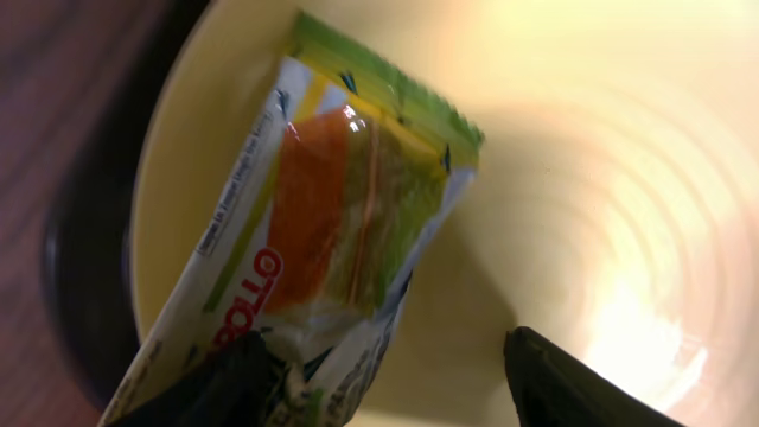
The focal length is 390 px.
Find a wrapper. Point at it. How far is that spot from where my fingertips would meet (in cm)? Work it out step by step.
Where the fingertips would meet: pixel (378, 350), depth ≈ 9.5 cm
Wrapper: pixel (354, 170), depth ≈ 9.0 cm
Forward = object depth - fingertip depth = 9.0 - 9.5 = -0.5 cm
Right of the fingertips ≈ -0.6 cm
Down from the fingertips ≈ -4.4 cm
Distance = √(forward² + right² + down²) = √((-0.5)² + (-0.6)² + (-4.4)²) = 4.5 cm
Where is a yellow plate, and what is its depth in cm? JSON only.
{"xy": [594, 248], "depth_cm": 9.1}
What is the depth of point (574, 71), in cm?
8.6
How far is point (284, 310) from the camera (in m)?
0.088
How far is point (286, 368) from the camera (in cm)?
8.8
